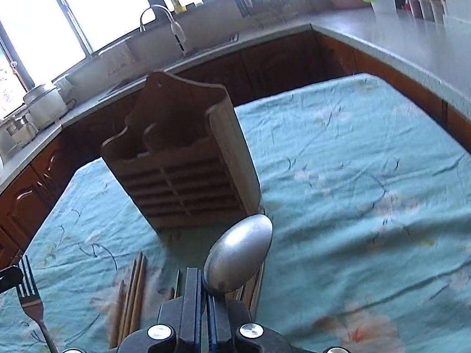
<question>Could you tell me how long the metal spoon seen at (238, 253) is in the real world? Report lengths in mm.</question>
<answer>About 36 millimeters</answer>
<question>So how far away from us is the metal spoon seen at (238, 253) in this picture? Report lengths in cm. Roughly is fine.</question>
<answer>About 10 centimeters</answer>
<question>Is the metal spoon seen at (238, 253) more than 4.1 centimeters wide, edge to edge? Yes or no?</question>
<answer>No</answer>
